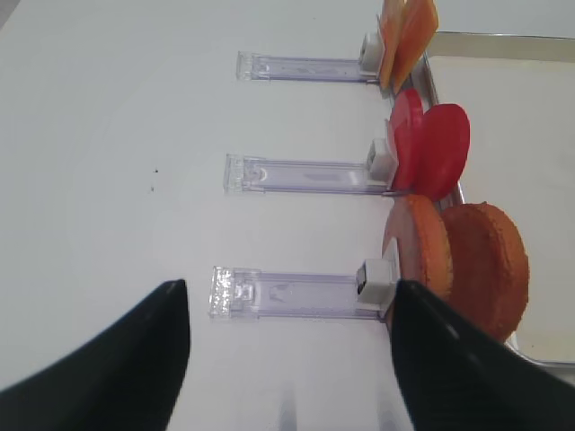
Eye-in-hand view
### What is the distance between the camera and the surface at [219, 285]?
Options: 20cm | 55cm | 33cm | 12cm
33cm

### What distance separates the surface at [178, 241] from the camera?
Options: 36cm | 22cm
36cm

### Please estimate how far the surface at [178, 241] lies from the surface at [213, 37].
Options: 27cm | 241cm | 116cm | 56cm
27cm

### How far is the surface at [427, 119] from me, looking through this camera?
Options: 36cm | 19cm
36cm

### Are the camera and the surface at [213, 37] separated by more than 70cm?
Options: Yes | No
No

